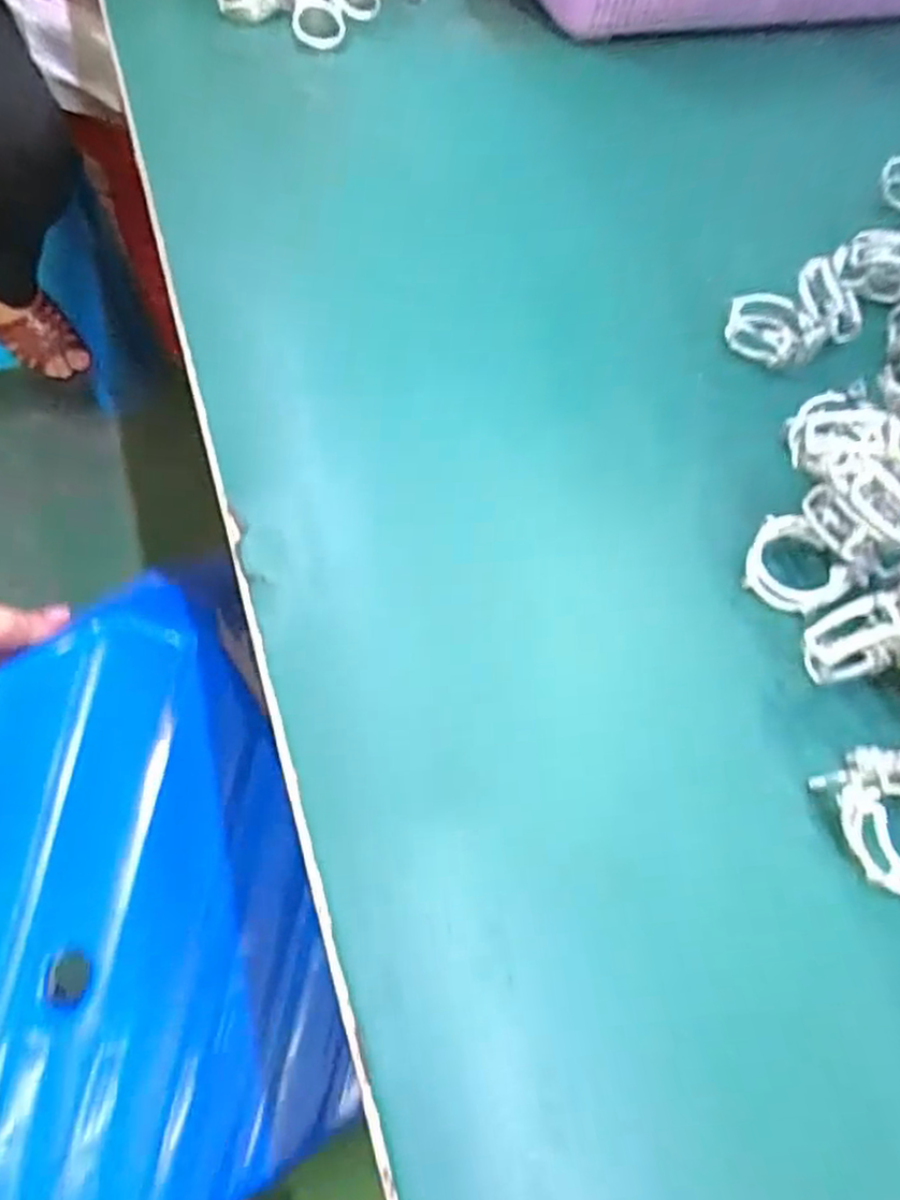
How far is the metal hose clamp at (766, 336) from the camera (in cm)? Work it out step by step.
Edge pixels: (767, 293), (768, 369)
True size ≈ 2.5 cm
Size in the image = √((768 - 767)² + (369 - 293)²) = 76 px
Focal length ≈ 790 px
Distance = focal length × true size / size in the image = 790 × 2.5 / 76 = 26.0 cm
